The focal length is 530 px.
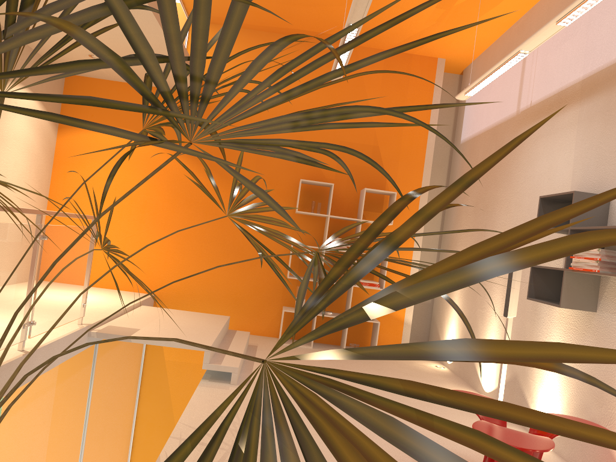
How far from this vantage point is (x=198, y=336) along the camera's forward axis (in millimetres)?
4770

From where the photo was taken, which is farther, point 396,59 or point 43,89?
point 396,59

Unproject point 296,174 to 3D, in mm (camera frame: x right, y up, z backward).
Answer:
(-142, 718, -6813)

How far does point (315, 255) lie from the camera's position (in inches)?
68.5

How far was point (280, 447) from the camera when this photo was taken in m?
0.63

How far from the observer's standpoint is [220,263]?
6.75 metres

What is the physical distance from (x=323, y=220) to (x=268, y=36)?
245 centimetres

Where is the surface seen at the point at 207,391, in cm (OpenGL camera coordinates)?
(-79, -126, -418)

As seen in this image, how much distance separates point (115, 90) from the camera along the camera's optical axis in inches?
264

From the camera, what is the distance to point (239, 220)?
90.3 inches

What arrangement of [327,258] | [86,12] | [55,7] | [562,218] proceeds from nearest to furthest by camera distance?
[562,218] < [86,12] < [55,7] < [327,258]

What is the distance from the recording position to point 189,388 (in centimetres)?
671

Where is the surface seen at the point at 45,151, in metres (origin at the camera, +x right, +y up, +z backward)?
(-3.15, 0.95, -6.41)

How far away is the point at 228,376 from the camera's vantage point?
185 inches

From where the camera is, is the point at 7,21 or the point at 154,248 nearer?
the point at 7,21

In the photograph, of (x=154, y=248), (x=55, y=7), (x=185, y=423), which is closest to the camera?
(x=55, y=7)

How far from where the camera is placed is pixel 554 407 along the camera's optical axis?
12.9 ft

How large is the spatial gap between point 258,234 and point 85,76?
115 inches

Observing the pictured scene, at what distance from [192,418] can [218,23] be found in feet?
16.5

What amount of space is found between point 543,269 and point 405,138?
3256 millimetres

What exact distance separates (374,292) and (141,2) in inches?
244

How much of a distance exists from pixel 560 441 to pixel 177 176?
16.5 feet

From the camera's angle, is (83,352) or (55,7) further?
(83,352)
